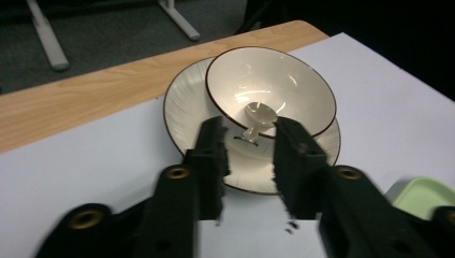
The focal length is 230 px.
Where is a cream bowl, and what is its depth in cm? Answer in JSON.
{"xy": [254, 74], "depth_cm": 23.8}
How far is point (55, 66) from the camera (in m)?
1.11
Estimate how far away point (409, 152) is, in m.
0.29
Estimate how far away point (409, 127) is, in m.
0.32
